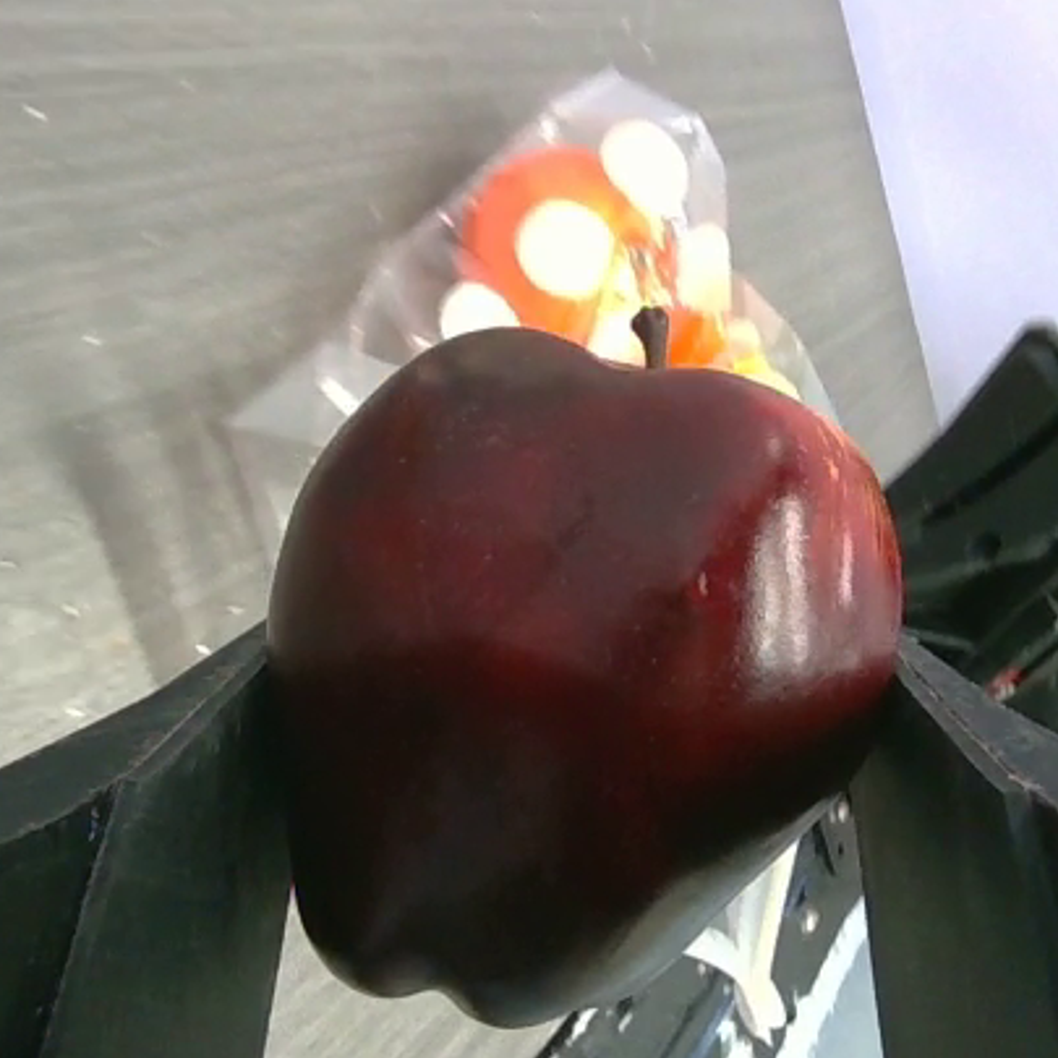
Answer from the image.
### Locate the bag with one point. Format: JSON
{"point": [565, 236]}

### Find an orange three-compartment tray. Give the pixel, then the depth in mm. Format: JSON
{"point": null, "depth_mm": null}

